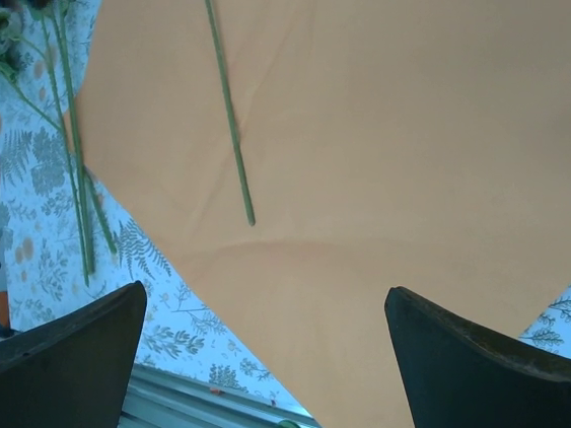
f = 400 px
Of right or left, which half of the picture contains the part of the paper at (416, 137)? Answer in JSON.
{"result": "right"}
For someone standing in front of the camera and facing it, is the paper at (416, 137) to their right or left? Answer in JSON.
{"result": "left"}
